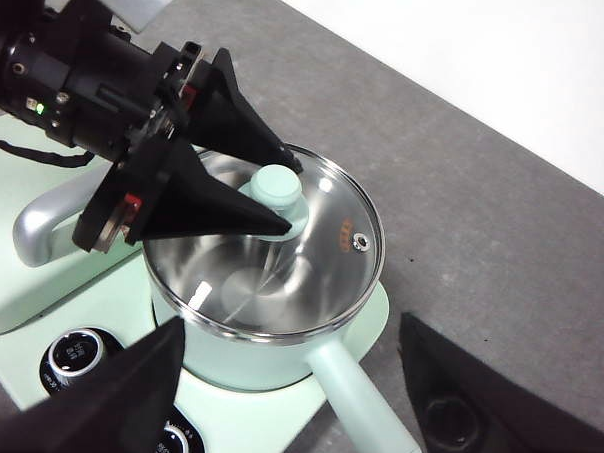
Keeping the gripper fixed, which way in the image must the pot handle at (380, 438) be moved to line up with it: left or right?
a: left
b: right
-> a
To keep away from the lid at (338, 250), should the gripper head left or head right?
a: left
b: right
-> a
To land on the pot handle, should the lid move up or down on screen?
a: up
b: down
-> b
Would a 3 cm forward shift leave the gripper's fingertips short of the pot handle?
a: Yes
b: No
-> a
Assess: does a 7 cm forward motion of the gripper take the fingertips past the lid?
a: No
b: Yes
-> a
